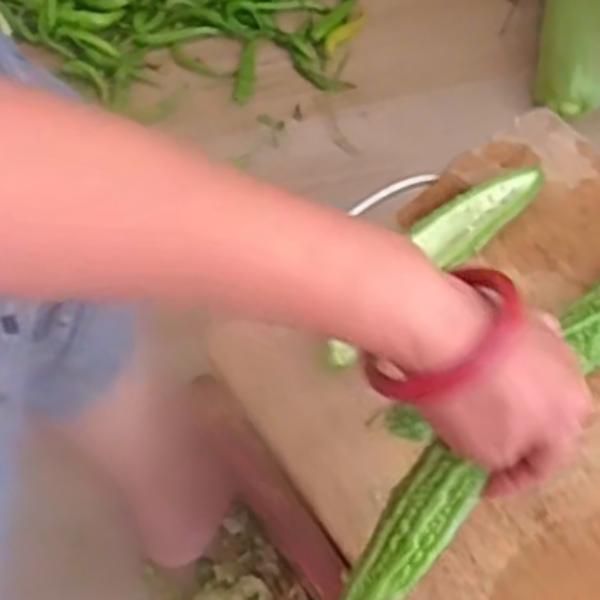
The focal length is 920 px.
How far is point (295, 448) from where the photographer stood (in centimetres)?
52.7

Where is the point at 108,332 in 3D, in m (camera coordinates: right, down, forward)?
(-0.107, 0.018, 0.526)

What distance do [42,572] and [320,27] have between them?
598 millimetres

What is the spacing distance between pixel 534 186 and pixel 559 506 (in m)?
0.201

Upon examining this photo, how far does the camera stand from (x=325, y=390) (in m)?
0.540

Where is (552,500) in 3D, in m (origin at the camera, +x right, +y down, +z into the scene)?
(0.140, 0.112, 0.513)

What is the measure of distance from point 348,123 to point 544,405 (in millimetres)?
606

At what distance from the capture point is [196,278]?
34.5 cm

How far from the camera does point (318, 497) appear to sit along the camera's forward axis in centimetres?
52.3

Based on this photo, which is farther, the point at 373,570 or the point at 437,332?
the point at 373,570

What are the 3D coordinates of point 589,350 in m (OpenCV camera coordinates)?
(0.169, 0.029, 0.530)

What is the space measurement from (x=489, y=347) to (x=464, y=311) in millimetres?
17

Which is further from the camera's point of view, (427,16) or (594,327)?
(427,16)

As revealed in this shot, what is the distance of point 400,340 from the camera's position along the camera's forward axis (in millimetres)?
365

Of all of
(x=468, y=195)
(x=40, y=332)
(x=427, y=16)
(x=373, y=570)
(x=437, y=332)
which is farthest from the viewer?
(x=427, y=16)

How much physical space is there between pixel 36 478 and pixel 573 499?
1.503ft

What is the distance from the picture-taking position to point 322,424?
0.536m

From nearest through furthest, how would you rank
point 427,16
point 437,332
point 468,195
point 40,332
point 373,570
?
point 437,332, point 373,570, point 40,332, point 468,195, point 427,16

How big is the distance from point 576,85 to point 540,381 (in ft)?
1.879

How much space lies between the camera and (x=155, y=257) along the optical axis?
336mm

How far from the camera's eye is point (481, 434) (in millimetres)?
381

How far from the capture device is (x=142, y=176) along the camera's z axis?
32.5cm
